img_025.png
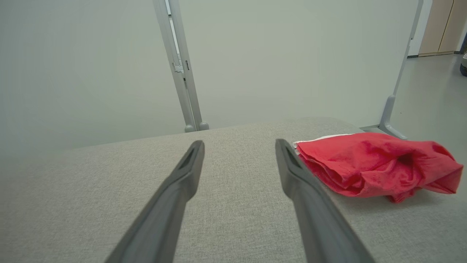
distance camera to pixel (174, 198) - 7.2 centimeters
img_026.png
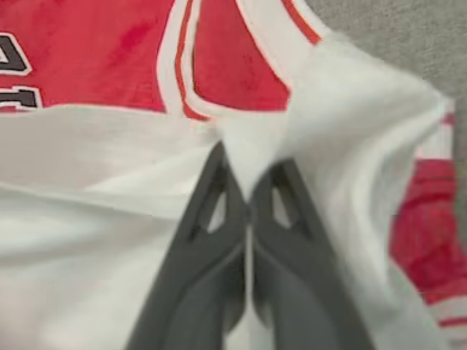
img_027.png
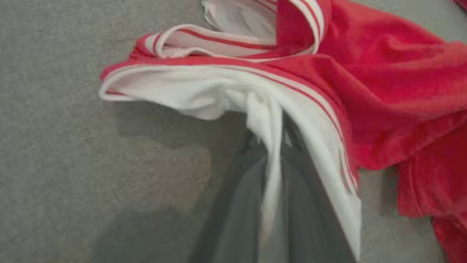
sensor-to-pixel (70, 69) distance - 13.1 centimeters
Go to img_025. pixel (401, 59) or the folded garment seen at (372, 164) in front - the folded garment seen at (372, 164)
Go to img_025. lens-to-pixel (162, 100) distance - 67.8 centimeters
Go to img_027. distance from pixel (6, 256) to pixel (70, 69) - 8.1 centimeters
